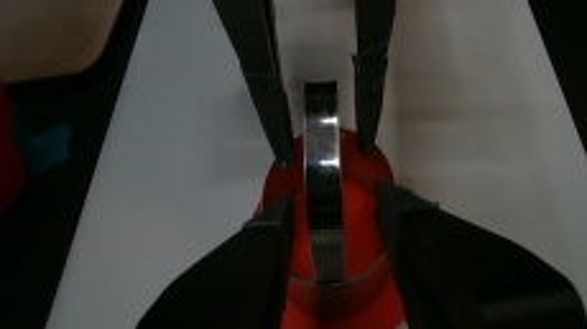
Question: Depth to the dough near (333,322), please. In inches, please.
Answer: 6.5 in.

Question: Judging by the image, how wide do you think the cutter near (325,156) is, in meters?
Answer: 0.011 m.

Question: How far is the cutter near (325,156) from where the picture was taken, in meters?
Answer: 0.118 m.

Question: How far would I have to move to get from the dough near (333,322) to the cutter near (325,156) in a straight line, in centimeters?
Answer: 7.1 cm.

